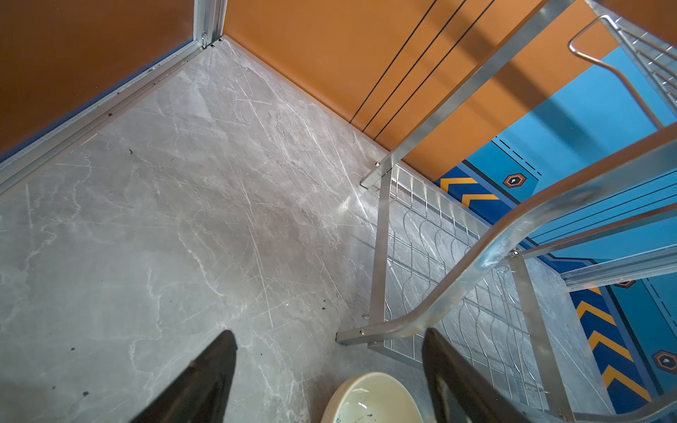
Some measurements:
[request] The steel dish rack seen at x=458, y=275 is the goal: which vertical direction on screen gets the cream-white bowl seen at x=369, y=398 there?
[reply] up
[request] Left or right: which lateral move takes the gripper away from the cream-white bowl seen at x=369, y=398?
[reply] left
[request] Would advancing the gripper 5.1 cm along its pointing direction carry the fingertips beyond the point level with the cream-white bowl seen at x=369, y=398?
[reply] No
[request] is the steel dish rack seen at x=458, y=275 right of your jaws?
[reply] Yes
